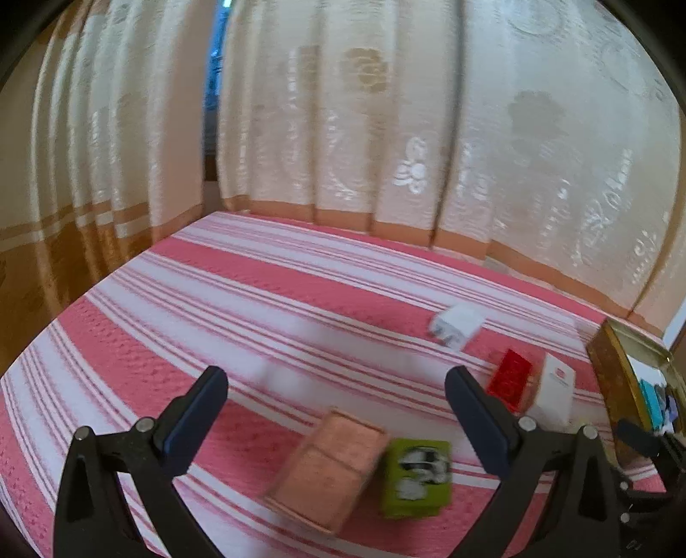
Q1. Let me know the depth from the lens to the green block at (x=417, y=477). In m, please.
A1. 0.098 metres

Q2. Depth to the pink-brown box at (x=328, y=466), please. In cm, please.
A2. 11.3 centimetres

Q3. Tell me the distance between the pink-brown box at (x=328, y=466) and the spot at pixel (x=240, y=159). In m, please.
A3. 0.446 metres

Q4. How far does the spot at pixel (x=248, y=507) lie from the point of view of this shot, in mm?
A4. 99 millimetres

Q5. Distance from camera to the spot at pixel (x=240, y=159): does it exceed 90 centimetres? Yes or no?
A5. No

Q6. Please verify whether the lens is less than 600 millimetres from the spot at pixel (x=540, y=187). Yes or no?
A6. Yes

